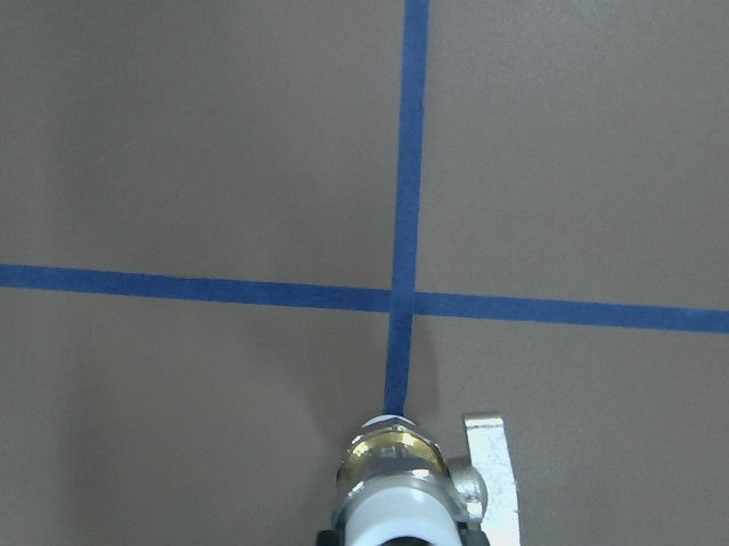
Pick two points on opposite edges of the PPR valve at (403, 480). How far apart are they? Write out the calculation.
Real size ≈ 6.0 cm
Edge pixels: (337, 480), (514, 480)
Size in the image = 514 - 337 = 177 px
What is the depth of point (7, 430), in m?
0.236
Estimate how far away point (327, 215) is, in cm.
22.7
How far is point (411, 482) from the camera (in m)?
0.165
